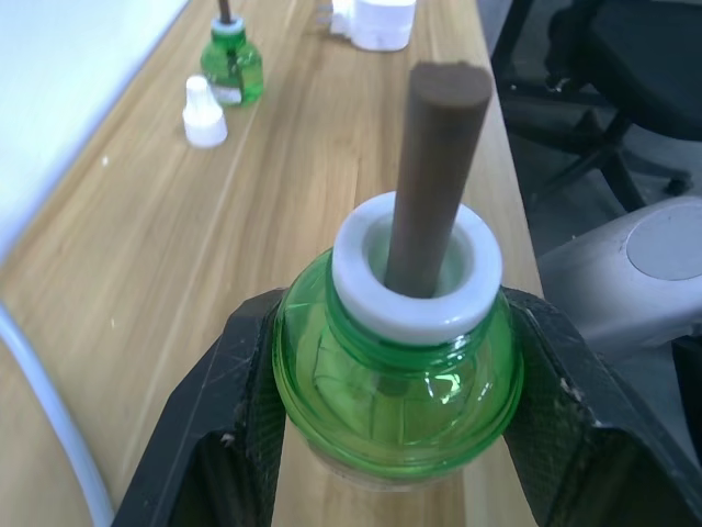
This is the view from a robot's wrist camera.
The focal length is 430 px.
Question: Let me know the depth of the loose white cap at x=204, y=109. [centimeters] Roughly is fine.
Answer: Close to 24 cm.

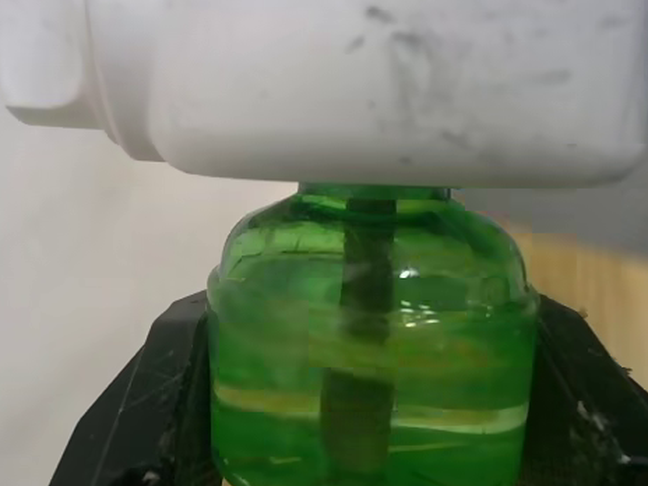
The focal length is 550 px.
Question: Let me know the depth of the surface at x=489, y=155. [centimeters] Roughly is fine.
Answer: Close to 6 cm.

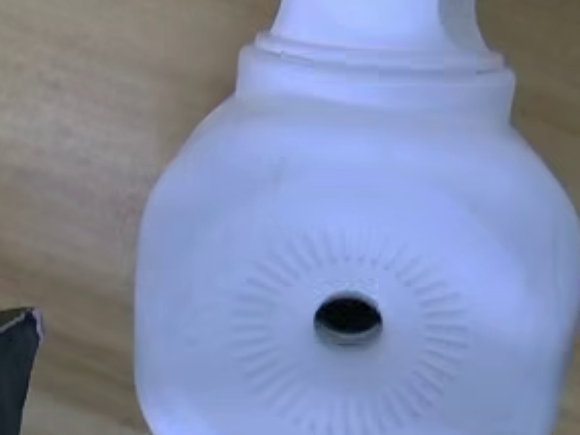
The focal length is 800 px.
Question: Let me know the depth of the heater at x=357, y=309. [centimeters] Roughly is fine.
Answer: Close to 9 cm.

